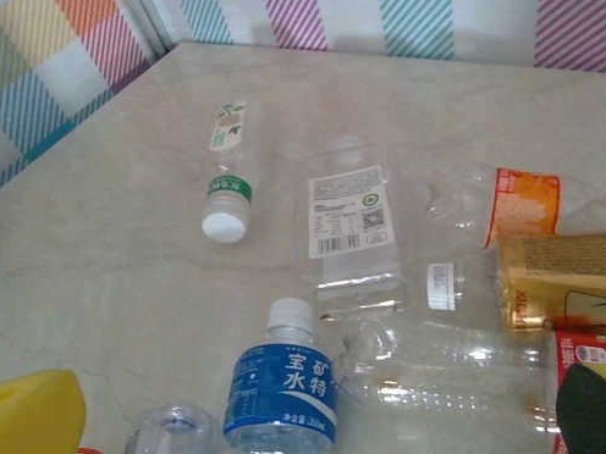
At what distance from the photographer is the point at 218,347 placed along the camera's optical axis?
0.369 meters

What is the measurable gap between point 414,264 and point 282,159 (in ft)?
0.755

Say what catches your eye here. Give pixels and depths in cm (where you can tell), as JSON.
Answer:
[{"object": "green-labelled bottle", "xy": [224, 192], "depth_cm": 41.7}, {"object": "flat clear bottle", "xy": [350, 223]}, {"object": "blue-labelled bottle", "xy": [284, 386], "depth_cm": 26.6}, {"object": "crushed orange-labelled bottle", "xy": [527, 204], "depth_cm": 31.5}]

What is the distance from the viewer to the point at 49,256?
0.500 meters

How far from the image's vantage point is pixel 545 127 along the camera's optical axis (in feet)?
1.413

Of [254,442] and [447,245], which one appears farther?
[447,245]

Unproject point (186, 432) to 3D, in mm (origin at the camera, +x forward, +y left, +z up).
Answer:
(287, 69, -121)

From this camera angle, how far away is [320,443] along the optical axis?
0.871 ft

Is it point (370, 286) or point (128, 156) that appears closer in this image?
point (370, 286)

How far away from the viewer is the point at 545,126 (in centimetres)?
43.2

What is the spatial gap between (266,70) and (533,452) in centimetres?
54.0

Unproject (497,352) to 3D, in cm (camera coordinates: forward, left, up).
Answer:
(30.2, -12.3, -7.9)

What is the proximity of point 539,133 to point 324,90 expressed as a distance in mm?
251

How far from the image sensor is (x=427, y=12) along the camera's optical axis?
0.526 m

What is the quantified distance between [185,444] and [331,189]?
0.204m

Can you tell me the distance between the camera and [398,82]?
1.776ft

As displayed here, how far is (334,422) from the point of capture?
273mm

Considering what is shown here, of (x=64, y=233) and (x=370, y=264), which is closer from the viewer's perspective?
(x=370, y=264)
